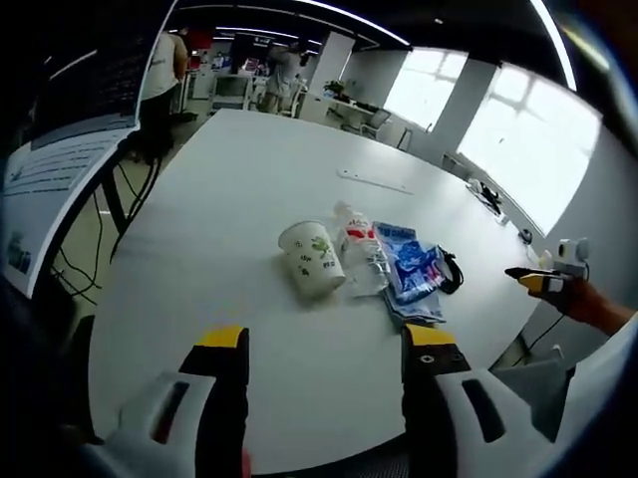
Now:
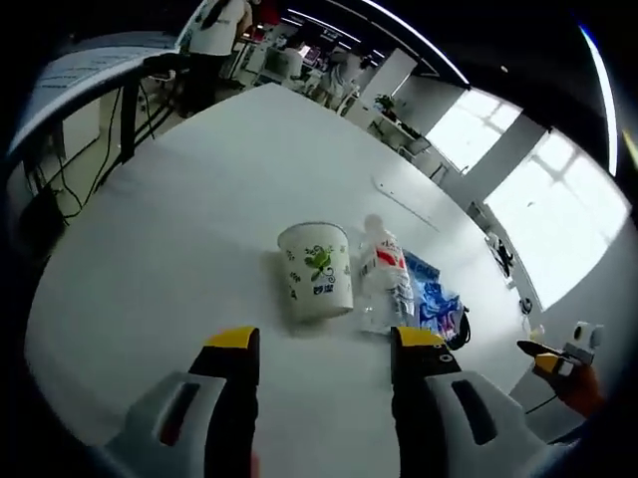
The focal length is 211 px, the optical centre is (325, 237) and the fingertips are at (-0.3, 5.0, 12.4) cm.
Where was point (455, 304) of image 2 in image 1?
[433, 253]
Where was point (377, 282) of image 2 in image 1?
[356, 255]
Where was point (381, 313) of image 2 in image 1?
[365, 278]
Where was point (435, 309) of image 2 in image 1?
[414, 262]
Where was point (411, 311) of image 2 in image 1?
[389, 269]
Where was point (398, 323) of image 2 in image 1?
[382, 283]
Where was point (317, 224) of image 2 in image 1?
[301, 224]
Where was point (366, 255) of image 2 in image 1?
[340, 236]
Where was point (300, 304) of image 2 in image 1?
[307, 286]
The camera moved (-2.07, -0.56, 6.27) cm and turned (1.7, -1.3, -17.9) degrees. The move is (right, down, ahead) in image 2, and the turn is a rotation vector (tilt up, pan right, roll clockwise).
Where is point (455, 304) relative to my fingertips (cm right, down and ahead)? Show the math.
In image 1: (433, 253)
Lens distortion: too large to triangulate
Depth ~ 27.9 cm
Right of the camera ~ 20.7 cm
Down from the camera ~ 10.7 cm
Offset = (right, down, depth) - fingertips = (20.7, 10.7, 27.9) - (-0.3, 5.0, 12.4) = (21.0, 5.7, 15.5) cm
If I closed now, would that point be between the fingertips? no
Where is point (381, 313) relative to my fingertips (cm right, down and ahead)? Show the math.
In image 1: (365, 278)
Lens distortion: too large to triangulate
Depth ~ 23.7 cm
Right of the camera ~ 6.7 cm
Down from the camera ~ 9.2 cm
Offset = (right, down, depth) - fingertips = (6.7, 9.2, 23.7) - (-0.3, 5.0, 12.4) = (7.0, 4.2, 11.3) cm
If I closed now, would that point be between the fingertips? no
